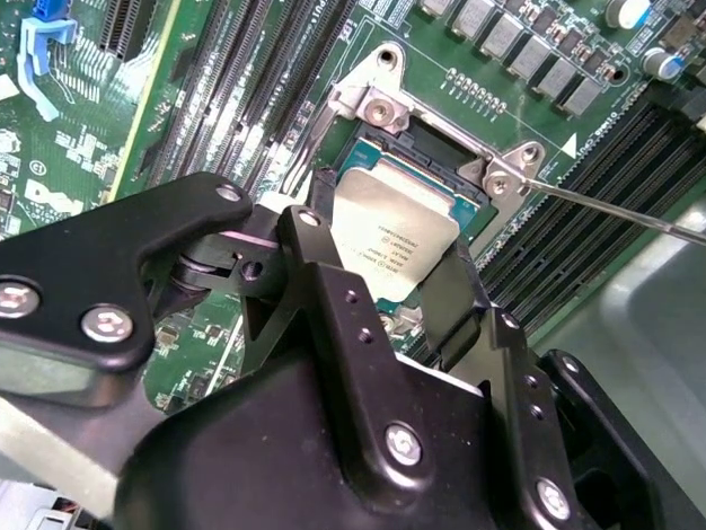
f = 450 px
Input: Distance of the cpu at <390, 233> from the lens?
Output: 14.7 centimetres
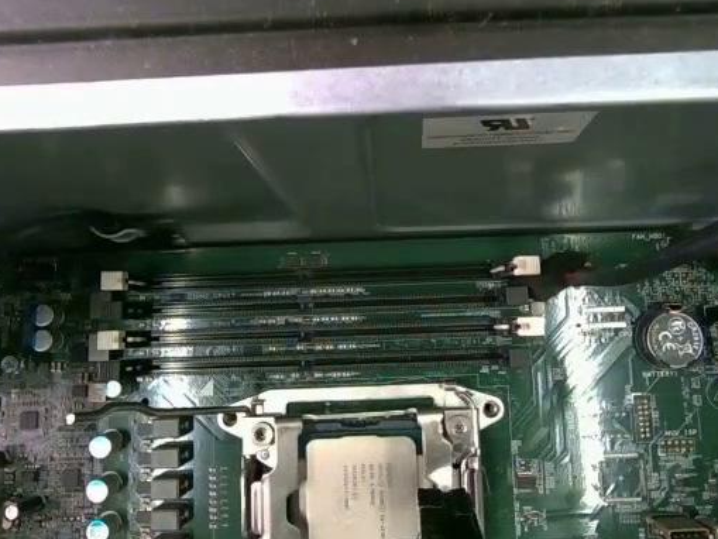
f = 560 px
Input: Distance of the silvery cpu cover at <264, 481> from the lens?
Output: 19.2 centimetres
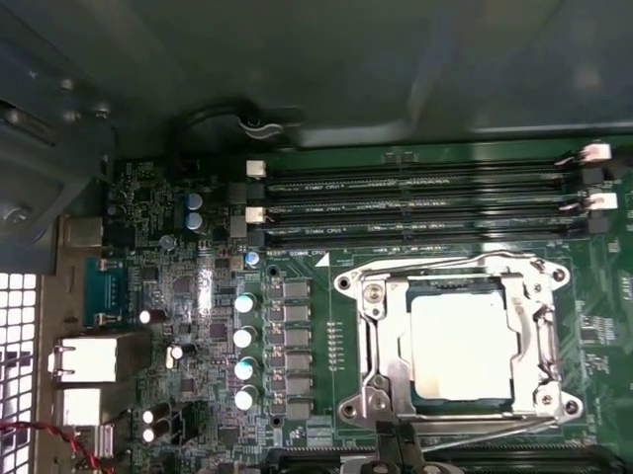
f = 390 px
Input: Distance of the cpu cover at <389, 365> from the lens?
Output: 16.6 centimetres
